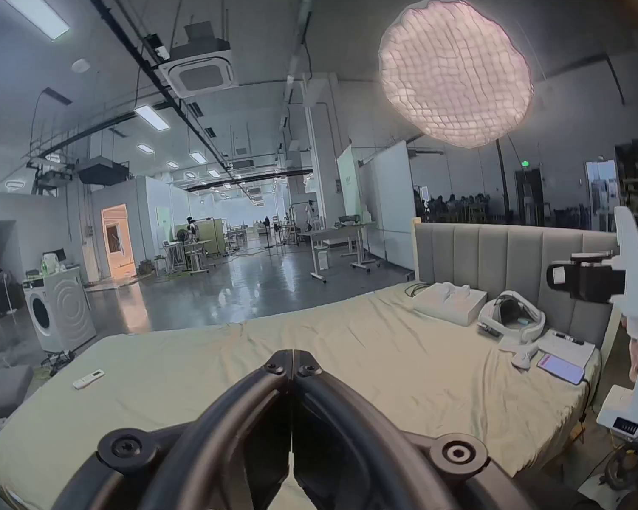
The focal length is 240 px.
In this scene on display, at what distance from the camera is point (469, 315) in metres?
0.800

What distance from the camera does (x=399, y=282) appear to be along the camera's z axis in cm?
296.0

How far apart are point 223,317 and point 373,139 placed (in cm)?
655.0

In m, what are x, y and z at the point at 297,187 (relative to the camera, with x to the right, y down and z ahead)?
(-0.643, -2.084, 7.176)

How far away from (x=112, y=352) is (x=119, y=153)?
24.509ft

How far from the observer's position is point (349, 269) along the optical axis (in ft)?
13.416

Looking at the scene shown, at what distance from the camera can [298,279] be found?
386.9 cm

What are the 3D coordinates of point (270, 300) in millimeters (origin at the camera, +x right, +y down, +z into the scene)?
(-609, 588, 2995)

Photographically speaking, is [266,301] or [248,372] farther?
[266,301]

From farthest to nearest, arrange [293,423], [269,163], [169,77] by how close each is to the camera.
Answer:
[269,163] > [169,77] > [293,423]

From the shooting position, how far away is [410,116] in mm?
1237

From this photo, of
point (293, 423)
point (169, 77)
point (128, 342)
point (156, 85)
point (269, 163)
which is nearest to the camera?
point (293, 423)

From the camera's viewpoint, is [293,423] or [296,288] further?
[296,288]

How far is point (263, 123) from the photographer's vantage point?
711.1 centimetres

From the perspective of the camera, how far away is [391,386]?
0.589 m

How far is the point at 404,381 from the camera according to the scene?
0.599 metres

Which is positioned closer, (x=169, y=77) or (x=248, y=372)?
(x=248, y=372)

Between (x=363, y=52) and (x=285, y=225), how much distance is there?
17.726 ft

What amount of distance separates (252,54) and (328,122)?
279.1 cm

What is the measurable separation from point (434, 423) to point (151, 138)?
839.7 centimetres

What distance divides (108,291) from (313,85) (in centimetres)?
665.0

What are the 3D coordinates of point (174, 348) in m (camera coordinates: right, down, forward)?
(-0.634, 0.423, 0.893)

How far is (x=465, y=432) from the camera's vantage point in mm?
367
